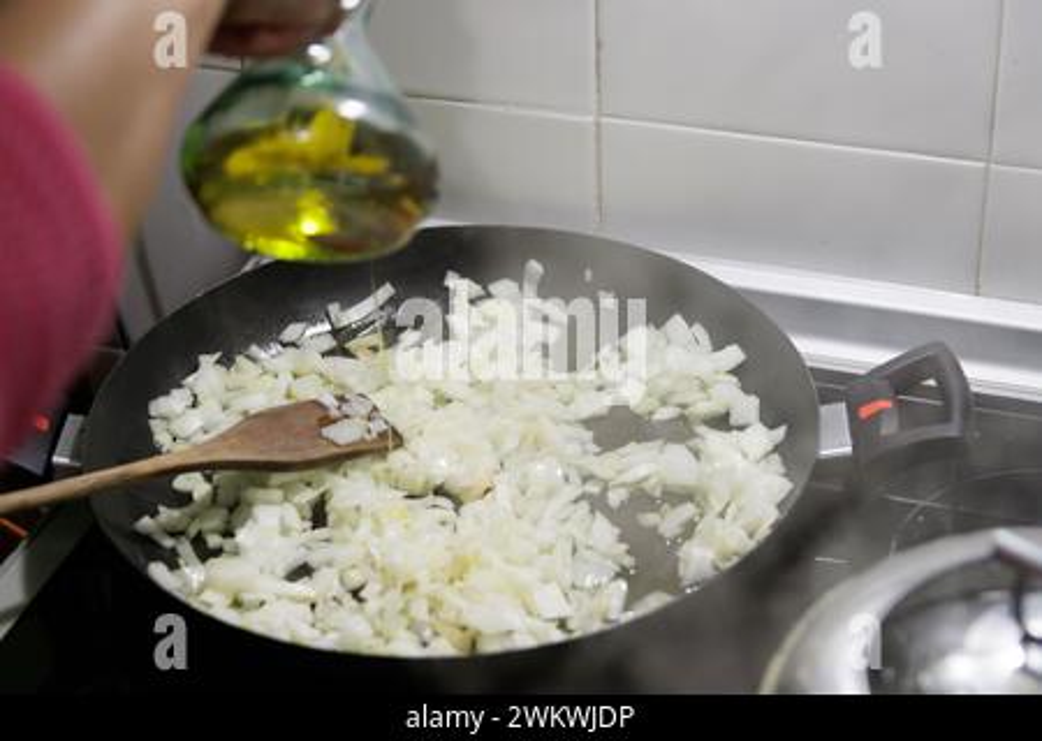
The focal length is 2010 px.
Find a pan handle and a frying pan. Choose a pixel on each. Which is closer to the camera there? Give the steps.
Pan handle: at (885, 415), depth ≈ 92.0 cm
Frying pan: at (424, 276), depth ≈ 102.4 cm
Compare the depths: 92.0 < 102.4
Answer: pan handle
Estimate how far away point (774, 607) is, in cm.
85.9
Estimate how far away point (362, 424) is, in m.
0.925
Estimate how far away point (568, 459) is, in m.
0.929
